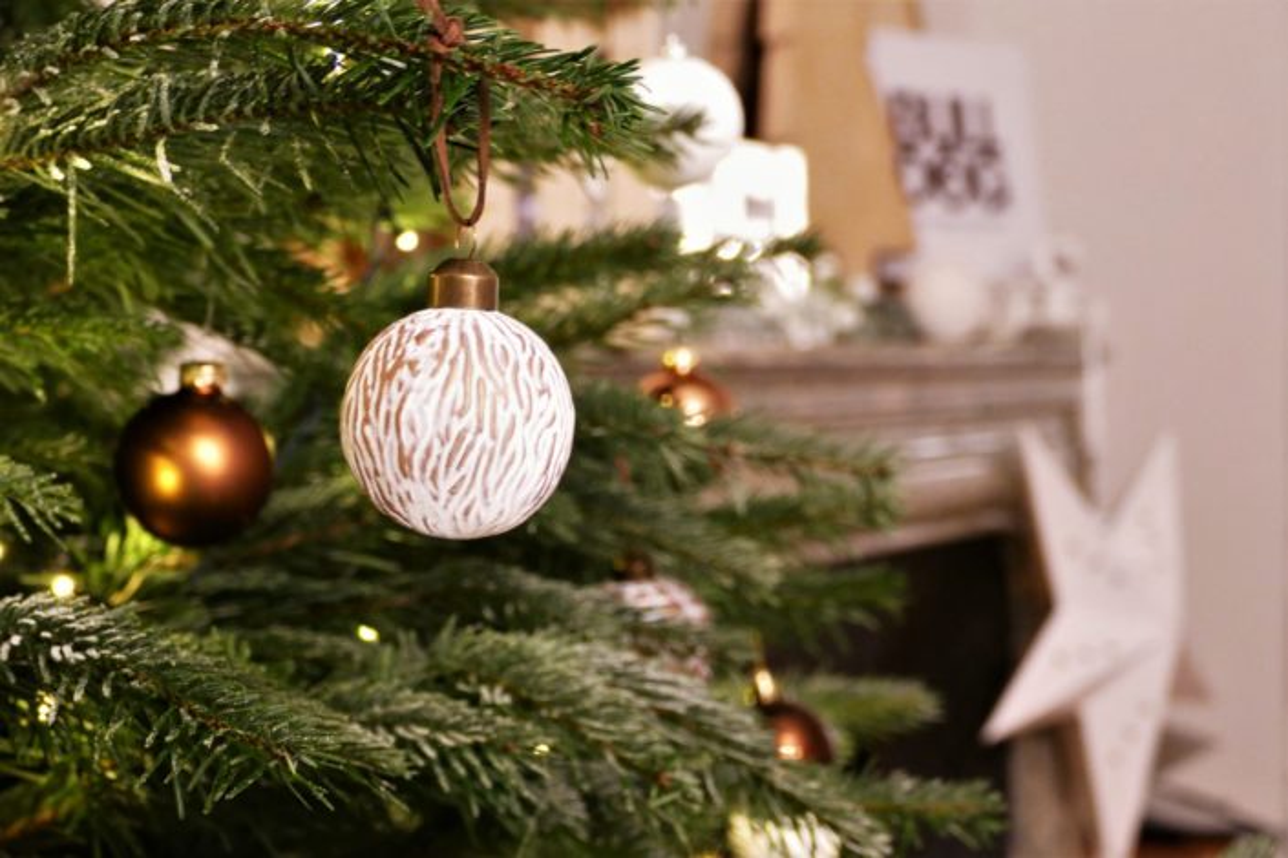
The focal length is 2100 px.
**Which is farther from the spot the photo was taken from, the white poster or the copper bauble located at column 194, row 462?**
white poster

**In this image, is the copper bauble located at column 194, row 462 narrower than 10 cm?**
Yes.

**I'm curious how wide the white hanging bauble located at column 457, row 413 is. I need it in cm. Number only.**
8.5

